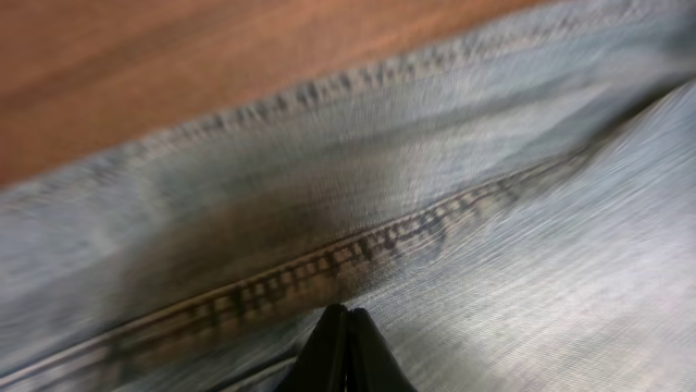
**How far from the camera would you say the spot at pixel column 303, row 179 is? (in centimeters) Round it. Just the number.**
14

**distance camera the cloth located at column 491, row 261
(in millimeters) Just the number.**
143

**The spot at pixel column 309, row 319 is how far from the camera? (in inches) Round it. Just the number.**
5

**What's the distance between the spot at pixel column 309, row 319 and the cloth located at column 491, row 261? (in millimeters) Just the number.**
76

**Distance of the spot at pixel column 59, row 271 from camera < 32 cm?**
Yes

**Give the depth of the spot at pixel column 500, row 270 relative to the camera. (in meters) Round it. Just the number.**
0.14

